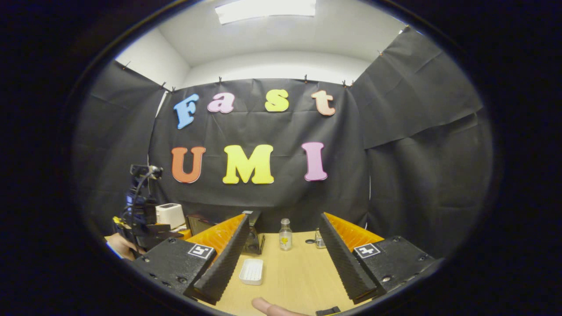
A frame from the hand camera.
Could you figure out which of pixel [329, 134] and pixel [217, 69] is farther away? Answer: pixel [217, 69]
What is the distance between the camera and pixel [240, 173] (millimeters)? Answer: 927
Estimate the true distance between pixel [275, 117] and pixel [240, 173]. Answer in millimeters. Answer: 534
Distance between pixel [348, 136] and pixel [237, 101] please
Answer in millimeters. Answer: 965
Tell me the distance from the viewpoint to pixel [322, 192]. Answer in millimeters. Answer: 942
